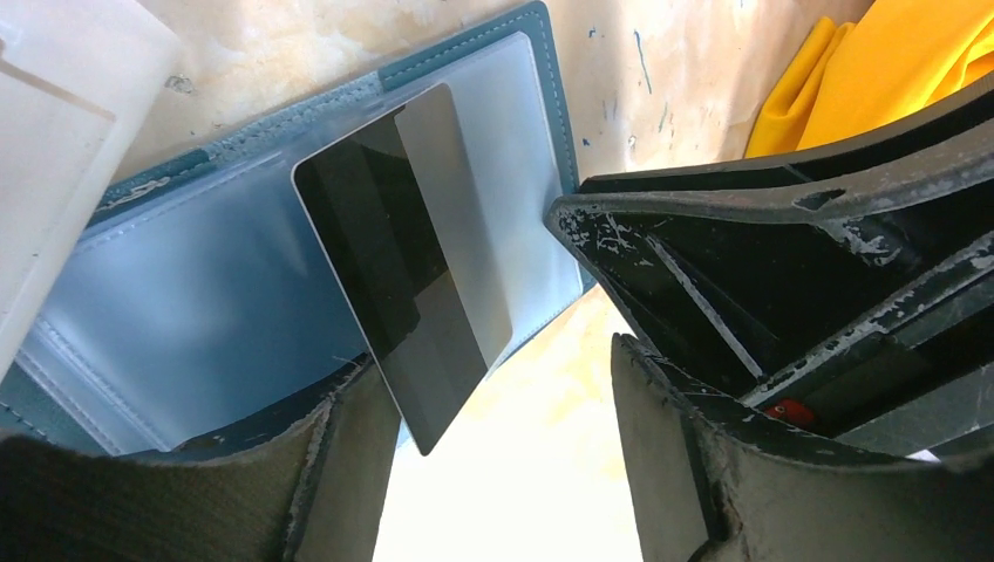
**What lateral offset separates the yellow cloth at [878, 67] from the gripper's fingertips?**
Around 16 cm to the right.

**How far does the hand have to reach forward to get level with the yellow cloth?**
I'd say 12 cm.

